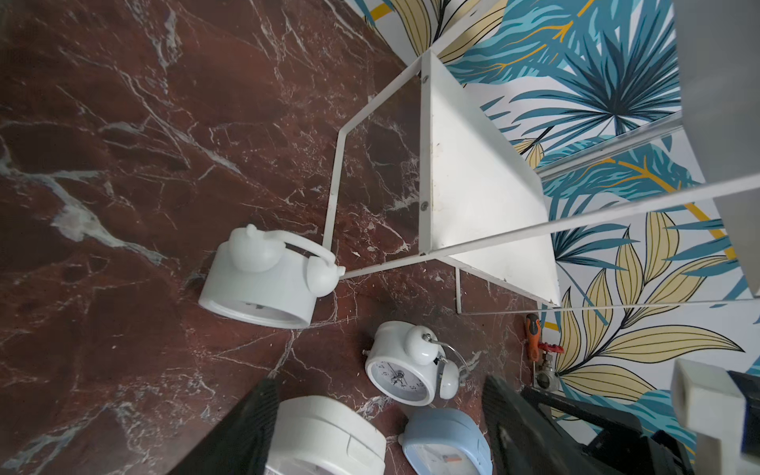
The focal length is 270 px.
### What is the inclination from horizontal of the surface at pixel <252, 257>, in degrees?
44

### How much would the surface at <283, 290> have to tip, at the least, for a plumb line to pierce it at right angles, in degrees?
12

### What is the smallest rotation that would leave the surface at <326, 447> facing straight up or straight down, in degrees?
23

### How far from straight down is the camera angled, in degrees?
45

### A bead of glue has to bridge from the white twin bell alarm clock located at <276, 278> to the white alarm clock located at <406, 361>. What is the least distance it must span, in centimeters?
9.2

